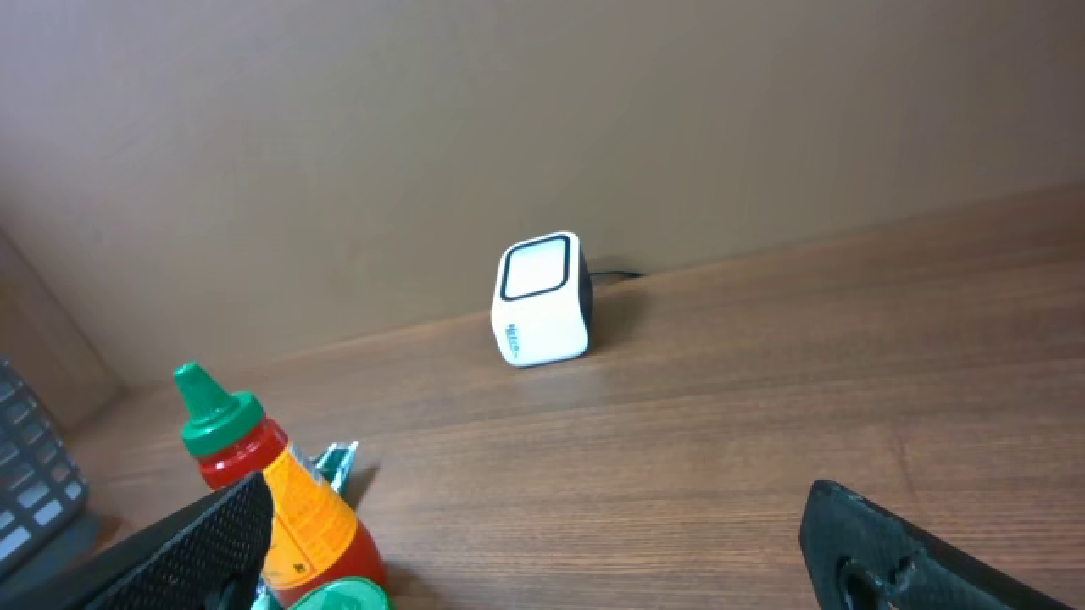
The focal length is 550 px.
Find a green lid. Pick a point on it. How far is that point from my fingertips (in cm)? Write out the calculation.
Where the fingertips would meet: pixel (536, 505), depth ≈ 9.5 cm
Green lid: pixel (228, 414), depth ≈ 28.5 cm
Forward = object depth − fingertip depth = 28.5 − 9.5 = 19.0 cm
Right of the fingertips ≈ -16.1 cm
Down from the fingertips ≈ 2.3 cm
Total distance = √(forward² + right² + down²) = √(19.0² + (-16.1)² + 2.3²) = 25.0 cm
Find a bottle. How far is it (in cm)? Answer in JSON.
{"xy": [322, 551], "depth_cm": 30.9}
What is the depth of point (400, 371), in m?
0.635
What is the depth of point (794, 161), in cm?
53.9
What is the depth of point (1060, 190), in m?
0.495
